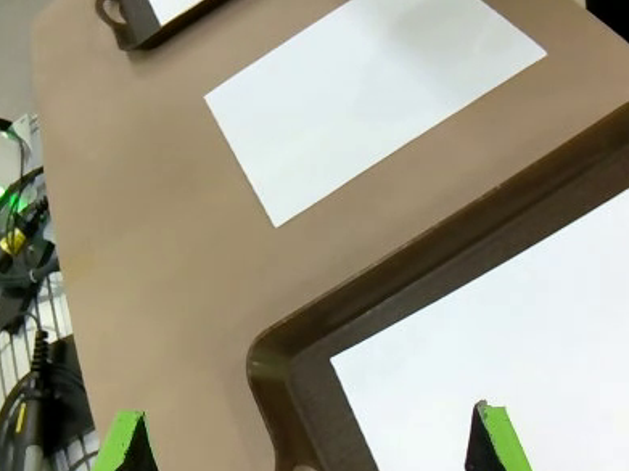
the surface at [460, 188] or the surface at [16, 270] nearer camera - The surface at [460, 188].
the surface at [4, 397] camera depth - 0.721 metres.
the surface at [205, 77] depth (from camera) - 0.642 metres.
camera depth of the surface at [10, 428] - 0.672 metres.
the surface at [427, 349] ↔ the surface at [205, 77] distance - 0.410 metres.
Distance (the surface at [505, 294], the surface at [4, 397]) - 0.687 metres.
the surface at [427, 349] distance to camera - 0.403 metres.
